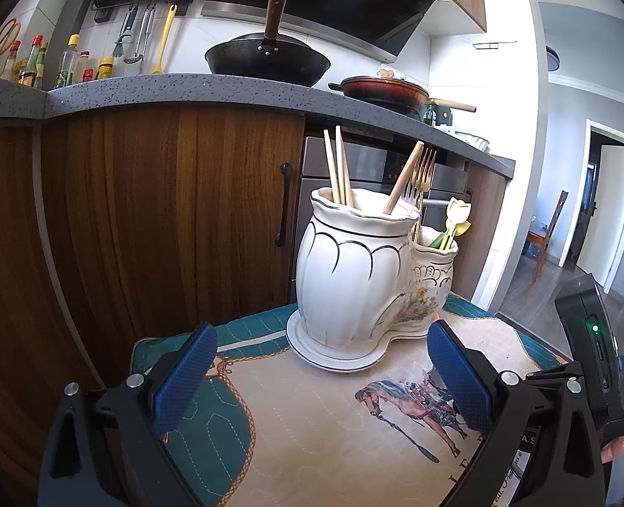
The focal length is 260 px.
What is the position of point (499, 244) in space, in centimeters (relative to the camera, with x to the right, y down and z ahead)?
(88.3, -4.4, 100.4)

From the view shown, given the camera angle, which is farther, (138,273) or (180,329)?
(180,329)

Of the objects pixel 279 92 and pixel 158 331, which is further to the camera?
pixel 158 331

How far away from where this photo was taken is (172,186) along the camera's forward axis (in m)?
0.36

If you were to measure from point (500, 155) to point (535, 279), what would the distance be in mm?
1673

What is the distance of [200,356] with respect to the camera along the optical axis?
9.2 centimetres

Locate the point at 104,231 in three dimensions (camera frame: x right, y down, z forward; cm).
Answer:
(-33.2, -3.4, 32.2)

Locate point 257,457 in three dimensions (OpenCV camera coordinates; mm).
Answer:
(-38, 139, 136)

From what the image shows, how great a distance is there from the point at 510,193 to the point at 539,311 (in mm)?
1088

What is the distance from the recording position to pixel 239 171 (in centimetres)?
40.3

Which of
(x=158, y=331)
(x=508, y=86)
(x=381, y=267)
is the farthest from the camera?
(x=508, y=86)

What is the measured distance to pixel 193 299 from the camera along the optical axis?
45.0cm

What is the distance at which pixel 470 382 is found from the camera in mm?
69

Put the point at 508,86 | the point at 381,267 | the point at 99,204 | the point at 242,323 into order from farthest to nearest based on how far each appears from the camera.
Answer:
the point at 508,86 → the point at 99,204 → the point at 242,323 → the point at 381,267

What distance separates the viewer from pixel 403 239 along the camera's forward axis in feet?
0.59

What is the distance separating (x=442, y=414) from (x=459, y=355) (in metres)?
0.15

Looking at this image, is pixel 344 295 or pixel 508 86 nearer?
pixel 344 295

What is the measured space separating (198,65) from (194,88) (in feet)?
2.09

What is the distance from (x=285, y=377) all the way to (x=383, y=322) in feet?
0.32

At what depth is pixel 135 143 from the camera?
11.80 inches

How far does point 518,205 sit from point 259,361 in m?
1.22

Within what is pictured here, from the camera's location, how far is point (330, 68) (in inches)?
36.10

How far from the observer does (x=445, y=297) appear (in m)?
0.24
